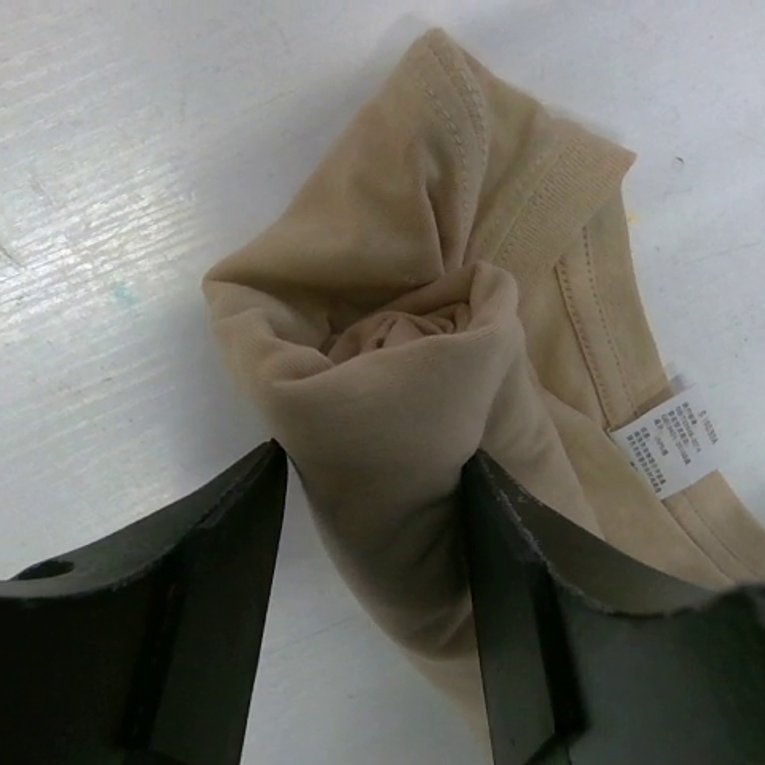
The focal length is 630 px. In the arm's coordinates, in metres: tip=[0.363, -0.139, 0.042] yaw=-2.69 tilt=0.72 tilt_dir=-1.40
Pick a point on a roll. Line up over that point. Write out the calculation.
Roll: at (416, 399)
Where the gripper would land: (372, 460)
Gap right in the image ≈ 0.006 m
Gap up in the image ≈ 0.019 m
Image right, in the arm's axes = (cos(yaw), sin(yaw)) = (cos(-2.69), sin(-2.69)) = (-0.900, -0.436)
Image up, in the arm's axes = (-sin(yaw), cos(yaw)) = (0.436, -0.900)
Move = gap right · image right + gap up · image up = 0.006 · (-0.900, -0.436) + 0.019 · (0.436, -0.900) = (0.003, -0.020) m
Goal = tip + move = (0.363, -0.139) + (0.003, -0.020) = (0.366, -0.159) m
Distance to move = √(0.003² + (-0.020)²) = 0.02022 m
Already lined up (within 0.02 m)? 0.02022 ≥ 0.02, so no
